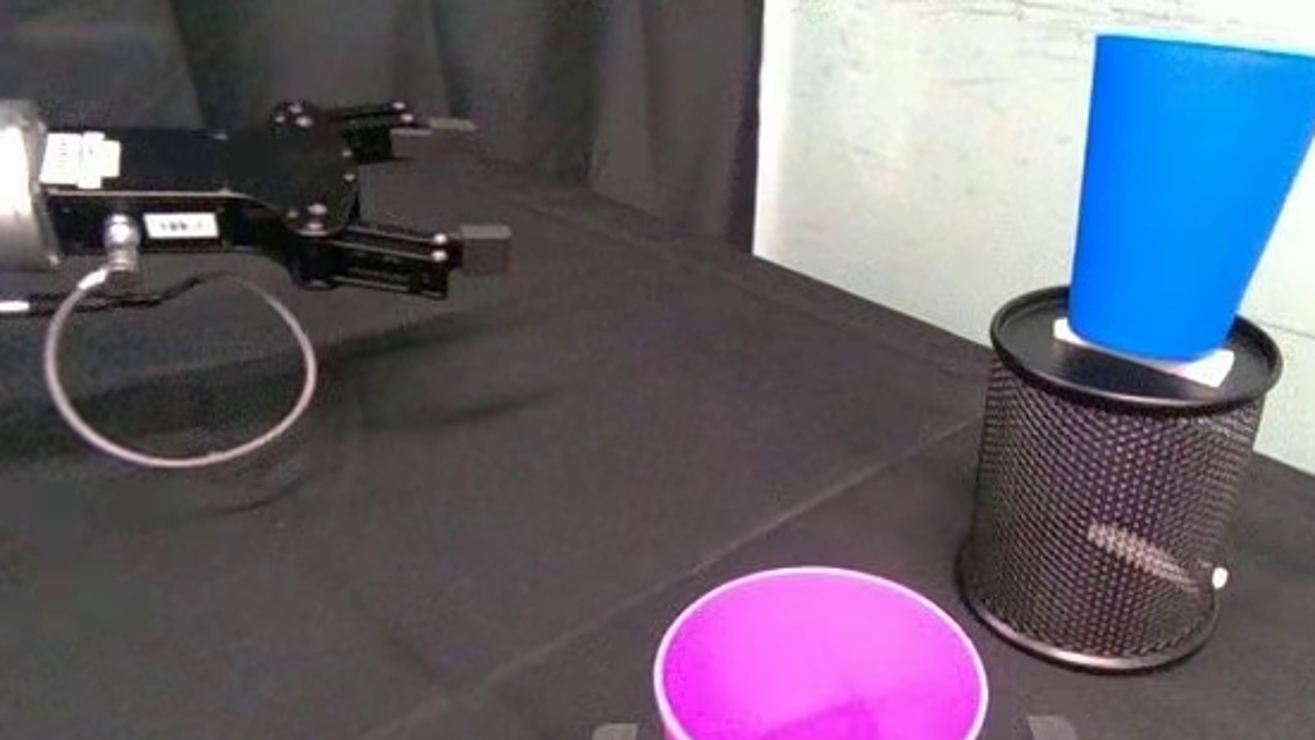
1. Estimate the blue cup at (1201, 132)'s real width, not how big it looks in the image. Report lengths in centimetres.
Close to 5.1 centimetres.
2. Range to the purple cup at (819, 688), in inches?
Roughly 8.6 inches from the viewpoint.
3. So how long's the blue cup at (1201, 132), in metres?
Best guess, 0.082 metres.
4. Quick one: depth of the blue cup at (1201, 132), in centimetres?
Estimated at 23.3 centimetres.
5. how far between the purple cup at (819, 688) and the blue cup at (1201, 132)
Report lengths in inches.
Close to 6.5 inches.
